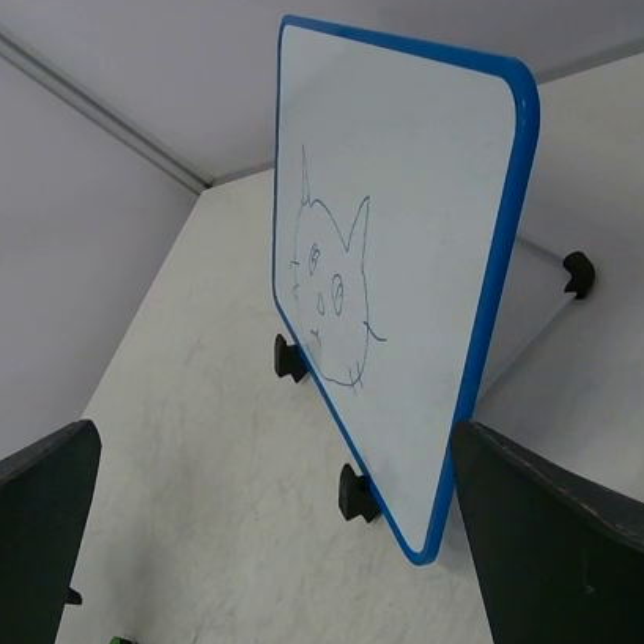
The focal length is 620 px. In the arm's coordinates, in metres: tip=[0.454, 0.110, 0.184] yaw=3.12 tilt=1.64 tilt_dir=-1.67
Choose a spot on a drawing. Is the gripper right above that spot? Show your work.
Drawing: at (329, 260)
Spot straight below the gripper: (615, 631)
Offset right in the picture ≈ -0.048 m
Offset up in the picture ≈ 0.210 m
Picture right, in the arm's axes = (cos(yaw), sin(yaw)) = (cos(3.12), sin(3.12)) = (-1.000, 0.022)
Picture up, in the arm's axes = (-sin(yaw), cos(yaw)) = (-0.022, -1.000)
Move = offset right × picture right + offset up × picture up = -0.048 × (-1.000, 0.022) + 0.210 × (-0.022, -1.000) = (0.043, -0.211) m
Goal = tip + move = (0.454, 0.110) + (0.043, -0.211) = (0.497, -0.101) m
Distance to move = √(0.043² + (-0.211)²) = 0.215 m
Lined up (within 0.02 m)? 0.215 ≥ 0.02, so no
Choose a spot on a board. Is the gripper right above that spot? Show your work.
Board: at (407, 137)
Spot straight below the gripper: (615, 631)
Offset right in the picture ≈ 0.043 m (as if seen from straight overhead; perspective puts the point's pixel left of the landing spot)
Offset up in the picture ≈ 0.149 m
Picture right, in the arm's axes = (cos(yaw), sin(yaw)) = (cos(3.12), sin(3.12)) = (-1.000, 0.022)
Picture up, in the arm's axes = (-sin(yaw), cos(yaw)) = (-0.022, -1.000)
Move = offset right × picture right + offset up × picture up = 0.043 × (-1.000, 0.022) + 0.149 × (-0.022, -1.000) = (-0.046, -0.148) m
Goal = tip + move = (0.454, 0.110) + (-0.046, -0.148) = (0.408, -0.038) m
Distance to move = √((-0.046)² + (-0.148)²) = 0.155 m
Lined up (within 0.02 m)? 0.155 ≥ 0.02, so no
